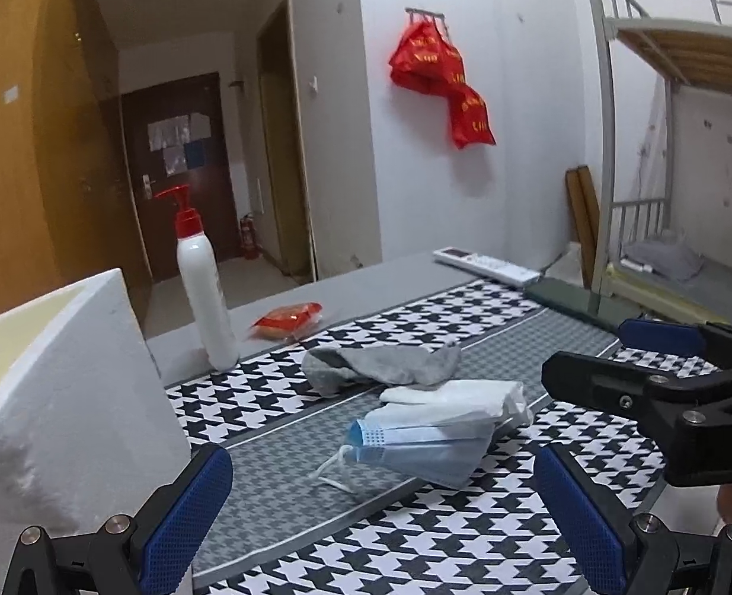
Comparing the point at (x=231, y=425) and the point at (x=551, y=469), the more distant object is the point at (x=231, y=425).
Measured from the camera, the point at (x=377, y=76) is 1.25 m away.
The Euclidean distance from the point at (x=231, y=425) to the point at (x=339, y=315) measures 0.22 m.
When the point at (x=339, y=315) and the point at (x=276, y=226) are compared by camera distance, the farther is the point at (x=276, y=226).
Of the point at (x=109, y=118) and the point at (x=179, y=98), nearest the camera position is the point at (x=109, y=118).
